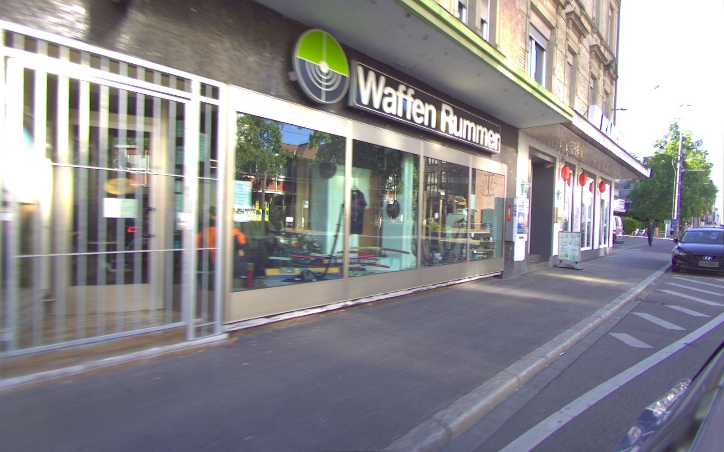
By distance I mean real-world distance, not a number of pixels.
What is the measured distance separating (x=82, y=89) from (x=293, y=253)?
10.4 ft

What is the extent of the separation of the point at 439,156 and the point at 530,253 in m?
6.72

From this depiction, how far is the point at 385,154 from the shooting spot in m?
6.78

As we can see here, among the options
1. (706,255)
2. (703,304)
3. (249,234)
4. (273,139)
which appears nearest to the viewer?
(249,234)

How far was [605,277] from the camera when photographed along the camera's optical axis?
31.6 feet

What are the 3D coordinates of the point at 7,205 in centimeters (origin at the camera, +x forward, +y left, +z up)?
(312, 292, 13)

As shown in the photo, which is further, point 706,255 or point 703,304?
point 706,255

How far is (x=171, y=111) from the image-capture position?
3.55 metres

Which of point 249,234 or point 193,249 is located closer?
point 193,249

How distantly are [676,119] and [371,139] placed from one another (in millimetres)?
61740

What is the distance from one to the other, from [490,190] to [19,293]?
8875 millimetres

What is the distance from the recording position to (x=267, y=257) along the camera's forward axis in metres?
6.10

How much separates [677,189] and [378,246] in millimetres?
57617

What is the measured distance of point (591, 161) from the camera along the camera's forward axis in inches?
572

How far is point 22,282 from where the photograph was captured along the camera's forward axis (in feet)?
11.2

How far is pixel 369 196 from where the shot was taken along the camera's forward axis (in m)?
6.87

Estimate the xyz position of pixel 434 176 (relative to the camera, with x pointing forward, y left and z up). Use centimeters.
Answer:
(1005, -208, 116)

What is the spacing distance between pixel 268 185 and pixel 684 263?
43.5ft

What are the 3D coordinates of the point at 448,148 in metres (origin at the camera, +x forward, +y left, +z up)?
(7.14, -1.75, 1.34)

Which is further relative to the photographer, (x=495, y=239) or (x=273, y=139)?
(x=273, y=139)

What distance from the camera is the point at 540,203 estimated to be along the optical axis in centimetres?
1195

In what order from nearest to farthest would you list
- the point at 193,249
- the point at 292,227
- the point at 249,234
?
1. the point at 193,249
2. the point at 249,234
3. the point at 292,227

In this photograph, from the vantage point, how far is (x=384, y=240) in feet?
22.6
